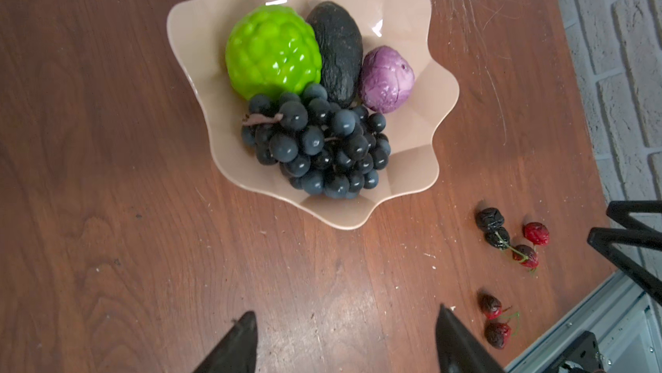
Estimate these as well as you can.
How far are you from the fruit bowl at column 406, row 29? Measure from the fingertips. Tell me briefly.
I estimate 11.3 inches.
